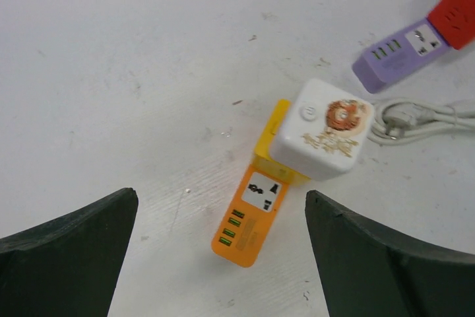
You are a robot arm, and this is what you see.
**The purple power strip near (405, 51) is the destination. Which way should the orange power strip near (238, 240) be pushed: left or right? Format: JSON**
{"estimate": "right"}

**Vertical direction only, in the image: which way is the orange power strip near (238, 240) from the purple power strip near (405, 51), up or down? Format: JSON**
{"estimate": "down"}

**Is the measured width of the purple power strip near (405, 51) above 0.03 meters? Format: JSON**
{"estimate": true}

